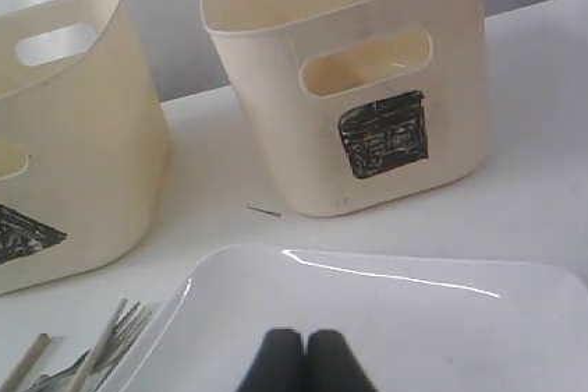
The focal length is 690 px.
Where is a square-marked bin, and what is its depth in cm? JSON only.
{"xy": [357, 74], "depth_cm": 55.2}
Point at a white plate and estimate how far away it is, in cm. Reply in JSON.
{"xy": [481, 350], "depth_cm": 29.9}
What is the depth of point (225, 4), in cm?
49.1
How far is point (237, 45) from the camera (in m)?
0.355
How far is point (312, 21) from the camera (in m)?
0.339
